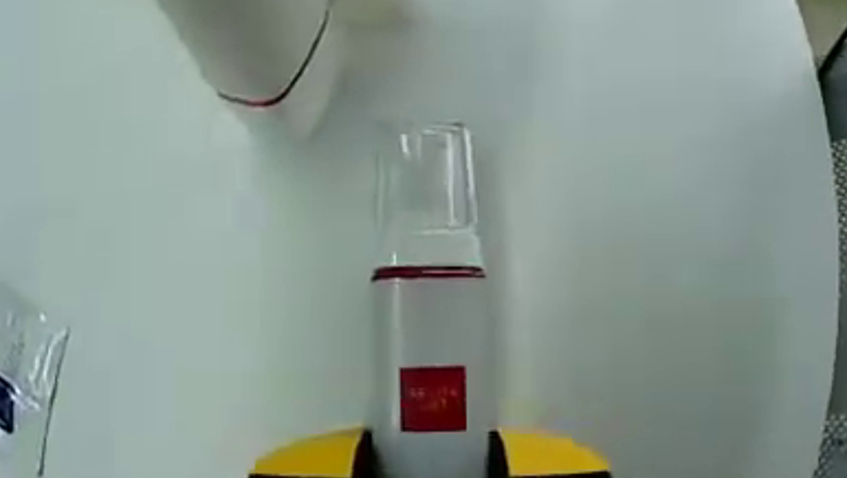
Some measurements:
In the depth comparison of the white table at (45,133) and the red label, the closer one is the red label.
